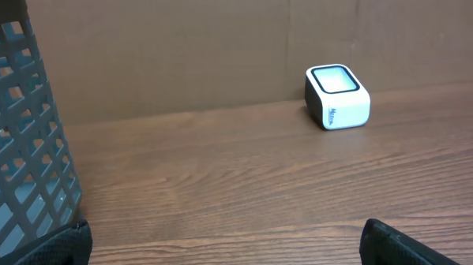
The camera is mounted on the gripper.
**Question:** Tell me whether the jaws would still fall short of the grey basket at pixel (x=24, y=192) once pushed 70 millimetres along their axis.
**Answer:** yes

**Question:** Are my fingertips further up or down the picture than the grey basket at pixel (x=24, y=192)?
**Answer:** down

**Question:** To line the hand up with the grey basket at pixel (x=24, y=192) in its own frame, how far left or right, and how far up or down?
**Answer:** 176 millimetres left, 67 millimetres down

